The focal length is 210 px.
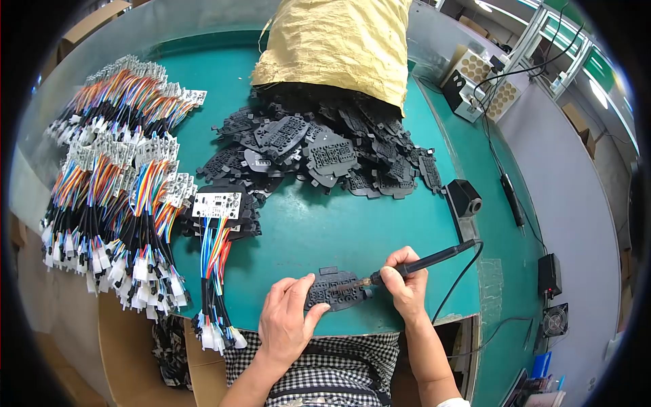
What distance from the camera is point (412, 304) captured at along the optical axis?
24.8cm

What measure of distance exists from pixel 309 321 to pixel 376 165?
12.43 inches

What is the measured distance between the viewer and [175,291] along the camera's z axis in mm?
227

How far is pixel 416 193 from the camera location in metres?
0.429

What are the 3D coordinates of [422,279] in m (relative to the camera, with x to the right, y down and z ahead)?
(0.126, 0.091, 0.247)

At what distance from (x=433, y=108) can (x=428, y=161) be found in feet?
1.104

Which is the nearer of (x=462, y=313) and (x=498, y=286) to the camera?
(x=462, y=313)

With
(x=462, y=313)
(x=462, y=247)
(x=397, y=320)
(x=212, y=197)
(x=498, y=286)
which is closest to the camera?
(x=462, y=247)

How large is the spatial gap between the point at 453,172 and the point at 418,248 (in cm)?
28.1

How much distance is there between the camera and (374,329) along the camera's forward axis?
0.294m

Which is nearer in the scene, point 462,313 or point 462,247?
point 462,247

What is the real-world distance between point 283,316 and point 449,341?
61.05 inches

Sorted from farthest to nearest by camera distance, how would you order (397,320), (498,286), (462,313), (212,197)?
(498,286), (462,313), (397,320), (212,197)

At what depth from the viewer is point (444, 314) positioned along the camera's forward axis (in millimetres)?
333

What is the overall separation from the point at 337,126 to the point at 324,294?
31.7 cm

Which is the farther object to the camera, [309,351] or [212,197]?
[309,351]

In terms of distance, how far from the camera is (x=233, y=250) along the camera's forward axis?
0.305 m

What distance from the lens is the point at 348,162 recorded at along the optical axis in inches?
14.57

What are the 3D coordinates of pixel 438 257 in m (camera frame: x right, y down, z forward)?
(0.139, 0.057, 0.231)

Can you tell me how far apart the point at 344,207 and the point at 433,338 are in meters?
0.281

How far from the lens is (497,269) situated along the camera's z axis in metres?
0.410

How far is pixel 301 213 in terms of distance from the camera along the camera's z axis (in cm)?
35.3

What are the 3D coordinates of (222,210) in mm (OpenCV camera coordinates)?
(-142, -2, 255)
